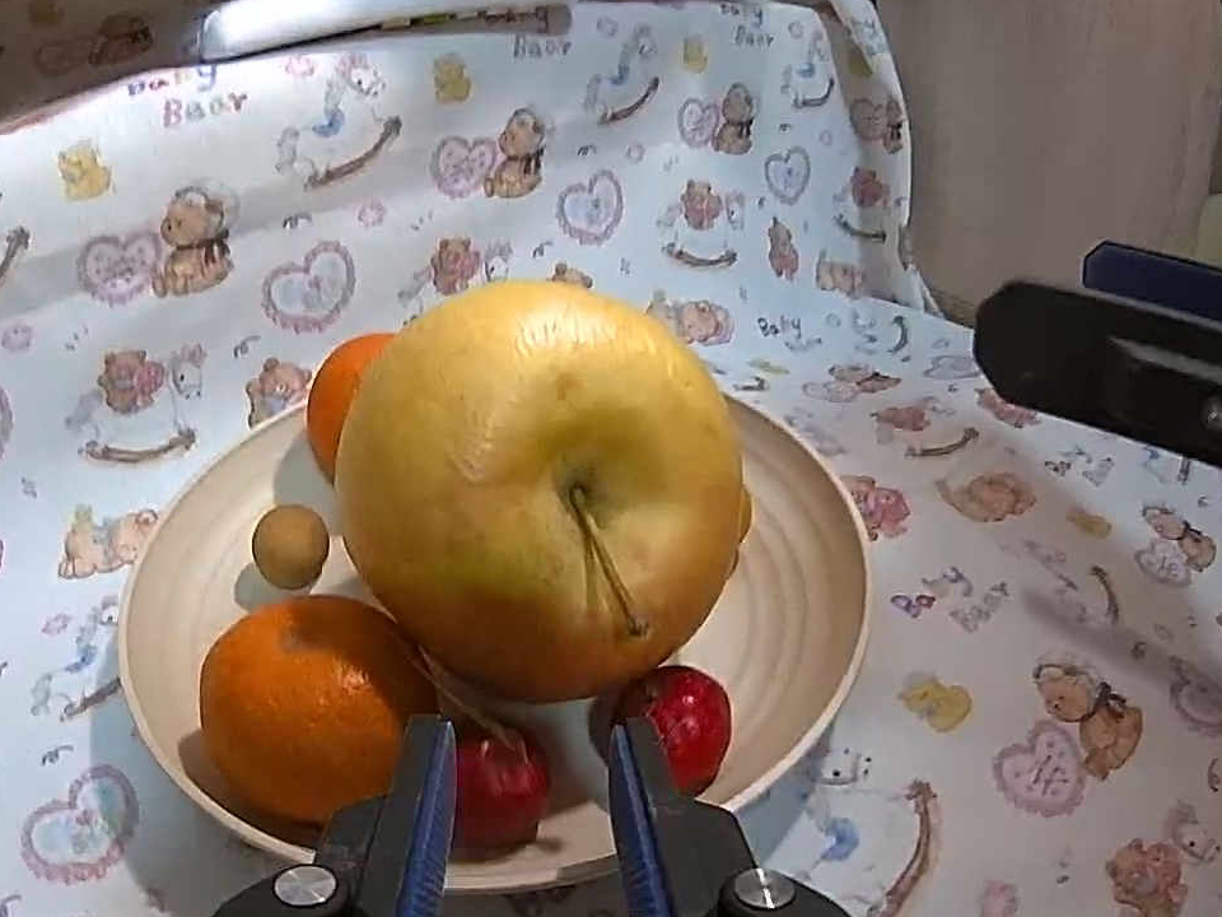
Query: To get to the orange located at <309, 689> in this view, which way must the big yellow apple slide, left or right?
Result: Left.
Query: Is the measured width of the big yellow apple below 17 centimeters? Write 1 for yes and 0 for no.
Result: 1
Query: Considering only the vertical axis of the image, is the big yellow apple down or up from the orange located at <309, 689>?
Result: Up.
